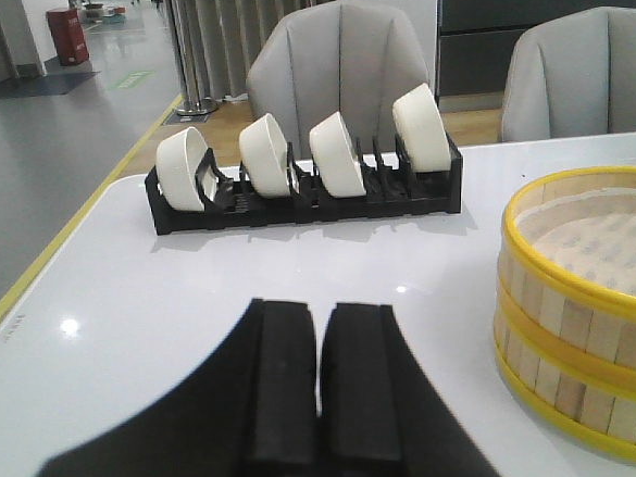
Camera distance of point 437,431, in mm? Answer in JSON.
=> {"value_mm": 79}
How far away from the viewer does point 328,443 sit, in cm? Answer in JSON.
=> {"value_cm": 7.8}
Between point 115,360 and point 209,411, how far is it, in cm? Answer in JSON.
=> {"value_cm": 46.8}
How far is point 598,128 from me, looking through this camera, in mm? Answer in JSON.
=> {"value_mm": 1014}
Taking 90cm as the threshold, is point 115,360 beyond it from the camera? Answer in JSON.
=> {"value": false}
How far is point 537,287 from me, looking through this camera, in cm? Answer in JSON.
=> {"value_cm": 37.0}
